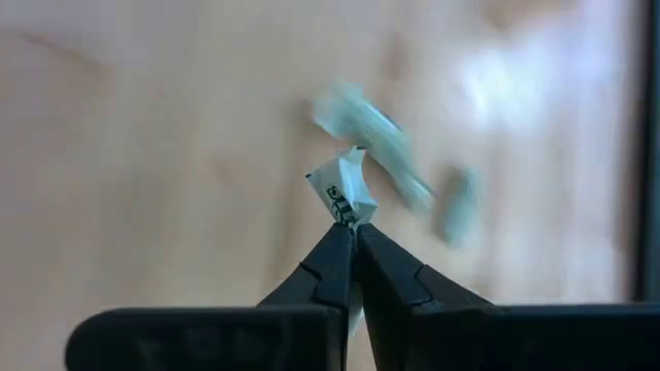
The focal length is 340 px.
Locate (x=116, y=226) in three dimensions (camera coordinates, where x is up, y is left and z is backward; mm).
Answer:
(-18, 90, -141)

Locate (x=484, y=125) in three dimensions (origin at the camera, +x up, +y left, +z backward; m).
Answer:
(0.044, -0.118, -0.252)

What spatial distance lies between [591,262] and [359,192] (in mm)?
321

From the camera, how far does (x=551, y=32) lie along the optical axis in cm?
29.9

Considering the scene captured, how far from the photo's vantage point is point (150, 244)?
14.7 centimetres

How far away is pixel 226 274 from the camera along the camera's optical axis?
0.531 ft

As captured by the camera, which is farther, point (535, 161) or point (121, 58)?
point (535, 161)

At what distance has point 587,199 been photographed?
31.7 cm

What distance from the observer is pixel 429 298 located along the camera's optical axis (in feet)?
0.204

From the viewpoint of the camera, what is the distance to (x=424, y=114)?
0.224 metres

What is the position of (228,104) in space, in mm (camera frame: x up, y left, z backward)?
(39, 49, -165)

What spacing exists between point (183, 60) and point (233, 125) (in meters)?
0.037

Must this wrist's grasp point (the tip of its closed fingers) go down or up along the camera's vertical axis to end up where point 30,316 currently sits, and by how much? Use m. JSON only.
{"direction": "down", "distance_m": 0.033}

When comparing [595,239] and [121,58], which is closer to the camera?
[121,58]

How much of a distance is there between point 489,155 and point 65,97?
25.8 cm

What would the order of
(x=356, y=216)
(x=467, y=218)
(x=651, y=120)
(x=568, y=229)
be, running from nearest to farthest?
(x=356, y=216), (x=467, y=218), (x=568, y=229), (x=651, y=120)

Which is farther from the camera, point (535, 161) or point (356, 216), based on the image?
point (535, 161)

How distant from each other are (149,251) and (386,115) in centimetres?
14.8

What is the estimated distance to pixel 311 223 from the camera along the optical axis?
184mm

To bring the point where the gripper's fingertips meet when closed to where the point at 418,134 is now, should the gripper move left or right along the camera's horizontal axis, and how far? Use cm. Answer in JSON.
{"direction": "right", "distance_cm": 4.9}

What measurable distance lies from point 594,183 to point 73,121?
41.0 cm

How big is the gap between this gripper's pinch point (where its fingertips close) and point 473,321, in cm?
6.7

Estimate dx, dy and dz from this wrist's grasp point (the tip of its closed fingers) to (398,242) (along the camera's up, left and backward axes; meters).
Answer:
(-0.019, -0.034, -0.102)

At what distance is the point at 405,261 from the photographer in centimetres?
7.8

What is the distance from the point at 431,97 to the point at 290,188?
0.120 m

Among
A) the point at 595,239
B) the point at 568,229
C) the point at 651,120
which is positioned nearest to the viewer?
the point at 568,229

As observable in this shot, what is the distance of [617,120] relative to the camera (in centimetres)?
35.0
